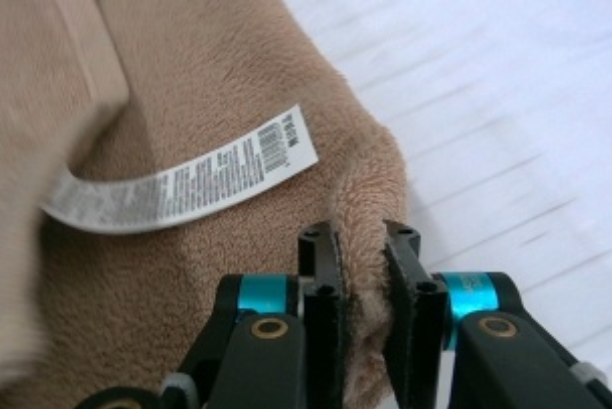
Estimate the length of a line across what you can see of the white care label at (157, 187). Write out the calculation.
Physical size ≈ 9.5 cm
Edges: (52, 217), (311, 144)
Apparent size = sqrt((311 - 52)^2 + (217 - 144)^2) = 269 px
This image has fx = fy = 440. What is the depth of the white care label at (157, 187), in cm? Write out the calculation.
Depth = focal length * physical size / apparent size = 440 * 9.5 / 269 = 15.5 cm
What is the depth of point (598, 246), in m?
0.135
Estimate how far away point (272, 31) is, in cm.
17.4
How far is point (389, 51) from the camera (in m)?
0.182
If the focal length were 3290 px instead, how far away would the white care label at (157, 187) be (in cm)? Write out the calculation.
Depth = focal length * physical size / apparent size = 3290 * 9.5 / 269 = 116.2 cm
